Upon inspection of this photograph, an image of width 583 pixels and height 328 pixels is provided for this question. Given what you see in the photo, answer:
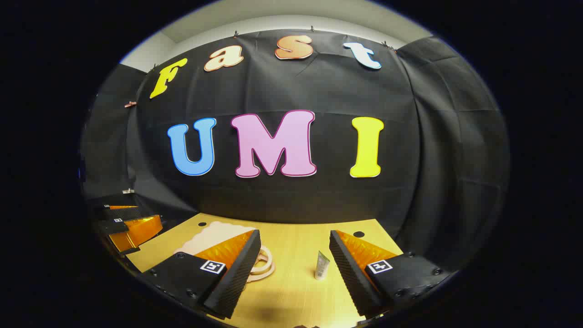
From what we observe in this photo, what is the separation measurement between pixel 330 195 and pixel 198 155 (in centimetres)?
66.3

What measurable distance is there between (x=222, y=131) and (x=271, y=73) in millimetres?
369

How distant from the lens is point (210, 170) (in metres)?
0.62

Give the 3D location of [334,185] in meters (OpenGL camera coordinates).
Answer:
(0.195, -0.090, -0.637)

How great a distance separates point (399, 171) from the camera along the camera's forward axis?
608 millimetres

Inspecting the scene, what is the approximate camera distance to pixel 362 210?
671mm

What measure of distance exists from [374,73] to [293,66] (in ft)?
1.38

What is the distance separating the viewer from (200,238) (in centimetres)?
37.6

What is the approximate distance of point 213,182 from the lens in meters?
0.64

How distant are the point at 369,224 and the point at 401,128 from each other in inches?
23.40

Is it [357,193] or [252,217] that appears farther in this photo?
[252,217]

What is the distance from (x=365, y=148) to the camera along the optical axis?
590mm

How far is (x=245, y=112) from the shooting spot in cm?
55.1

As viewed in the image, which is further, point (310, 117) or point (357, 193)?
point (357, 193)

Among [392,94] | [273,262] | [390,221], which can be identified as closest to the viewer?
[273,262]

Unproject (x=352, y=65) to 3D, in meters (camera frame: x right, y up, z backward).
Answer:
(0.301, 0.579, -0.501)

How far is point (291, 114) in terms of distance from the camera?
55.1cm
